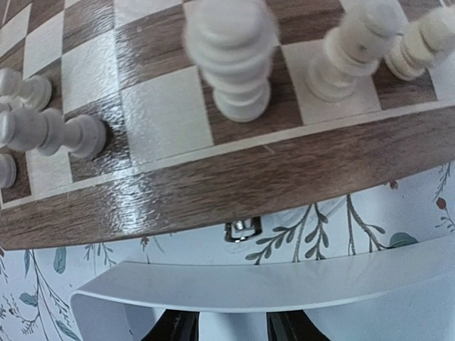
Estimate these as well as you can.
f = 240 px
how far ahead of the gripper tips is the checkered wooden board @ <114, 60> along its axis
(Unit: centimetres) 3.1
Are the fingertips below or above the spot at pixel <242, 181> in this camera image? below
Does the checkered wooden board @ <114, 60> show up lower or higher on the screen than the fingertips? higher
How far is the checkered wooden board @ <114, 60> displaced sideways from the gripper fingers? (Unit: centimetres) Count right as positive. -4.6
